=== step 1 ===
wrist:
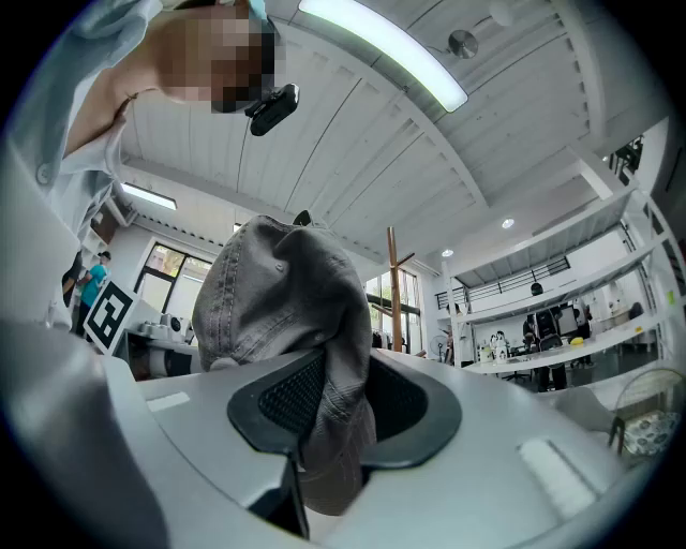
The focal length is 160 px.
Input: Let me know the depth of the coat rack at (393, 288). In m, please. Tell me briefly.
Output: The depth of the coat rack at (393, 288) is 0.61 metres.
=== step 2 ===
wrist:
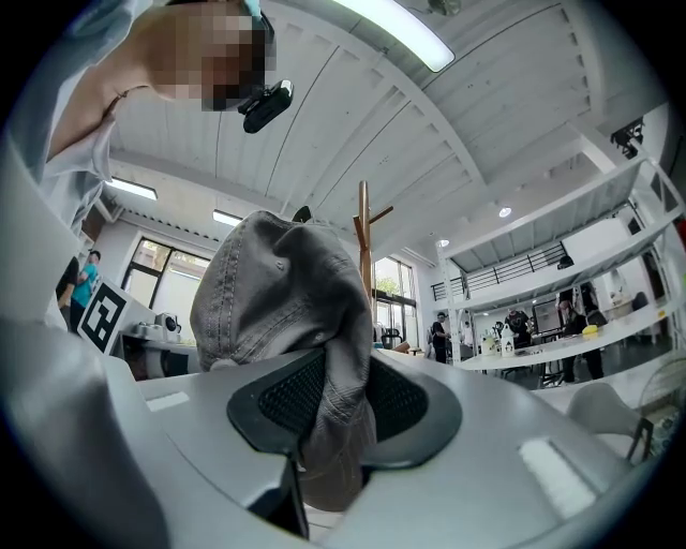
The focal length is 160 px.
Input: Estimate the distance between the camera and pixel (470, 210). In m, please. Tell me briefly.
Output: The photo places pixel (470, 210) at a depth of 1.63 metres.
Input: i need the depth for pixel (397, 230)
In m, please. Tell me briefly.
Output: Pixel (397, 230) has a depth from the camera of 2.53 metres.
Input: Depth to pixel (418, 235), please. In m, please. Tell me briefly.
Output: Pixel (418, 235) is at a depth of 2.23 metres.
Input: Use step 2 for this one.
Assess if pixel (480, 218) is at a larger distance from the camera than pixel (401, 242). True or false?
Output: True.
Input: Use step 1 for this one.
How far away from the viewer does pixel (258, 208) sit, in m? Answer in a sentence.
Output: Relative to the camera, pixel (258, 208) sits at a depth of 2.05 metres.
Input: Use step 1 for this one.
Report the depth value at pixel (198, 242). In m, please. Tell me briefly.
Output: In camera coordinates, pixel (198, 242) has a depth of 2.93 metres.
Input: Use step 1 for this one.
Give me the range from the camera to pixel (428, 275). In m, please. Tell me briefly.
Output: Pixel (428, 275) has a depth from the camera of 7.07 metres.
